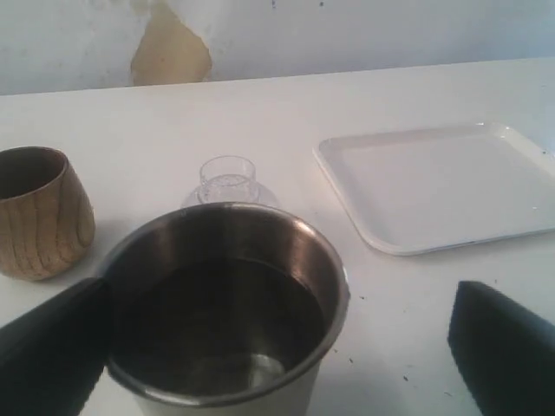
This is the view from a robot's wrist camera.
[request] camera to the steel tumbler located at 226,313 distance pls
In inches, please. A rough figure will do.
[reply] 8 inches, roughly.
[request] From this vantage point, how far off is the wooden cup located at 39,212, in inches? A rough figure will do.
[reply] Its depth is about 11 inches.
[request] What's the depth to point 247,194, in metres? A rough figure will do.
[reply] About 0.31 metres from the camera.
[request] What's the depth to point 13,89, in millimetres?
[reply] It's 597 millimetres away.
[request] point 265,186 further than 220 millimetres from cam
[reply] Yes.
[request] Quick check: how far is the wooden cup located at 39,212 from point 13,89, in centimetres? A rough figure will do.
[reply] The distance is about 42 centimetres.
